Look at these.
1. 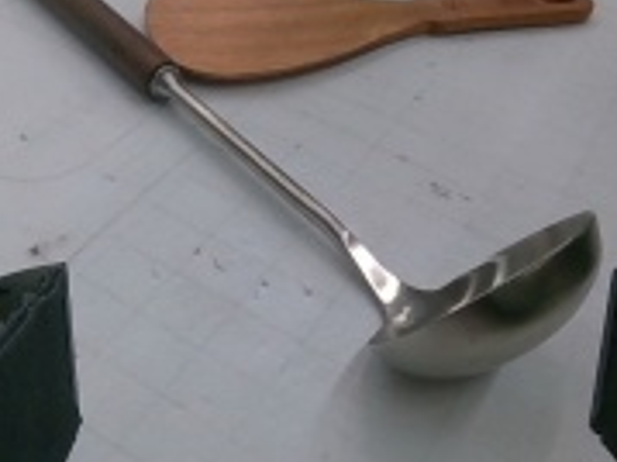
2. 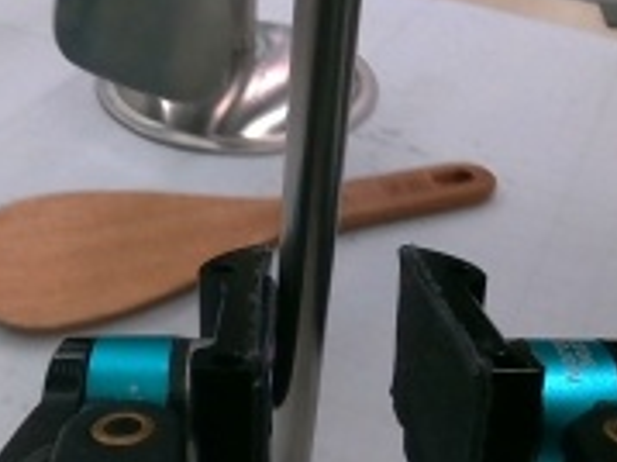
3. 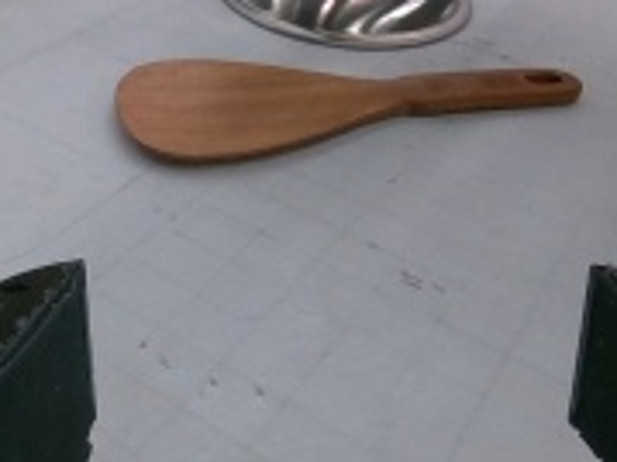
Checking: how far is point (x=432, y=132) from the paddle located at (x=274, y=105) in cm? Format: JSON {"result_cm": 7.2}
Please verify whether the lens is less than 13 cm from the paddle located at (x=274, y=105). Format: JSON {"result": false}
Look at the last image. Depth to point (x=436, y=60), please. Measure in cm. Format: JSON {"result_cm": 39.7}
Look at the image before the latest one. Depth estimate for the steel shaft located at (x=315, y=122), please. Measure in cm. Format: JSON {"result_cm": 8.6}
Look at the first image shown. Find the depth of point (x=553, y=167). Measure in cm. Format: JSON {"result_cm": 30.5}
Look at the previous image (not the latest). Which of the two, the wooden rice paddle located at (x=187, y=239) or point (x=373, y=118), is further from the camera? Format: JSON {"result": "point (x=373, y=118)"}
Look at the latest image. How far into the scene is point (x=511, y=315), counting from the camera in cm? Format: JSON {"result_cm": 25.9}
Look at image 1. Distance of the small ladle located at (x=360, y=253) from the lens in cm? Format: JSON {"result_cm": 25.2}
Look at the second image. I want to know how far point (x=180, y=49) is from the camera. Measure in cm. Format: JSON {"result_cm": 28.7}
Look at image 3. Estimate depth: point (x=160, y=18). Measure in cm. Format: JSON {"result_cm": 39.5}
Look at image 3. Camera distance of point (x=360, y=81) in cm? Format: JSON {"result_cm": 35.6}
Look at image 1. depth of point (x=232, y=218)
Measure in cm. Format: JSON {"result_cm": 26.1}
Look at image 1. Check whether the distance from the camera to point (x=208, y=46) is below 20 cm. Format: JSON {"result": false}
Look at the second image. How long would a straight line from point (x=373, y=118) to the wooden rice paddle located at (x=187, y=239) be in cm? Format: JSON {"result_cm": 14.2}
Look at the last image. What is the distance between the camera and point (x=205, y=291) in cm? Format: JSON {"result_cm": 24.8}
